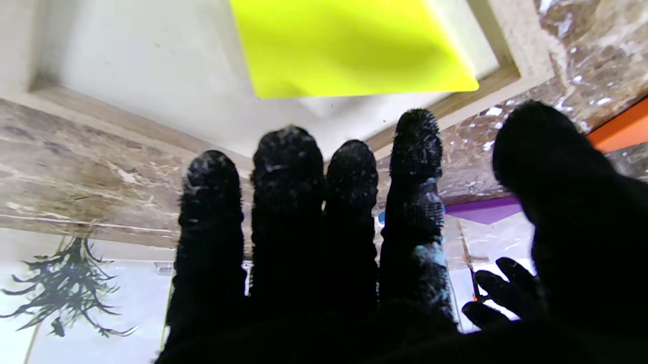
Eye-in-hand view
[request] Say how far the surface at <256, 27> is from the surface at <424, 121>. Use cm.
[reply] My estimate is 6.6 cm.
[request] Need the farther of the surface at <17, 125> and the surface at <422, 39> from the camera.
[reply] The surface at <17, 125> lies farther out.
[request] Does the surface at <256, 27> fall at a range of less than 4.8 cm from the camera? Answer yes or no.
[reply] no
[request] the surface at <135, 347> or the surface at <265, 202> nearer to camera
[reply] The closer one is the surface at <265, 202>.
[request] Need to know if the surface at <5, 189> is further from the camera than the surface at <424, 121>. Answer yes or no.
[reply] yes
[request] How far is the surface at <135, 347> located from the surface at <265, 202>, in cm?
[reply] I get 34.8 cm.
